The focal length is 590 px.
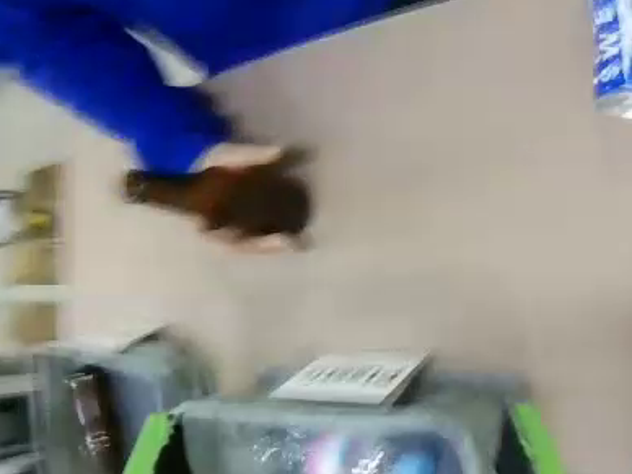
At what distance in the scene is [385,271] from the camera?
0.499 metres

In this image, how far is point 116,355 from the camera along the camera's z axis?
2.016ft

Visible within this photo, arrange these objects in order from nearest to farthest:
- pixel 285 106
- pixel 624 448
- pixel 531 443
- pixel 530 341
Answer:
pixel 531 443 → pixel 624 448 → pixel 530 341 → pixel 285 106

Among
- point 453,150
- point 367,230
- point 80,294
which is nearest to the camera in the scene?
point 453,150

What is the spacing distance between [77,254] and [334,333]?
48.9 cm

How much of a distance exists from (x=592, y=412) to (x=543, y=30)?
29.4cm

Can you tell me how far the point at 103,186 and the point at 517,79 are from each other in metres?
0.590

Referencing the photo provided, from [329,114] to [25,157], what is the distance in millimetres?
2980

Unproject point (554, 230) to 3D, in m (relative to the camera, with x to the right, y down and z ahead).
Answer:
(0.176, -0.006, 0.408)

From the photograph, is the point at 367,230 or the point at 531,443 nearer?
the point at 531,443

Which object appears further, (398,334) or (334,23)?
(334,23)

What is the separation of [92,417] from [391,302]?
0.459m

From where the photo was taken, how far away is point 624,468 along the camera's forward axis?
1.185 ft

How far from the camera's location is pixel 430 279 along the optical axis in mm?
472

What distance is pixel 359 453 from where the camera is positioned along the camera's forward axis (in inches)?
18.20

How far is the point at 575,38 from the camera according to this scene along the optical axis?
0.399m

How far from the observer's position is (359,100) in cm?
52.6

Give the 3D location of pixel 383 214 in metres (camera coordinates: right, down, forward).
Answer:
(0.058, -0.020, 0.503)

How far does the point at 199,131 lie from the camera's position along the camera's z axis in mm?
581

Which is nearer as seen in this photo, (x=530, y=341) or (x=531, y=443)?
(x=531, y=443)

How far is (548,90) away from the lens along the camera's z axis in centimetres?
41.4

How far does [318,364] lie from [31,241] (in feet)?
7.690

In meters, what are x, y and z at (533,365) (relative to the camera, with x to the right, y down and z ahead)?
(0.163, 0.096, 0.412)
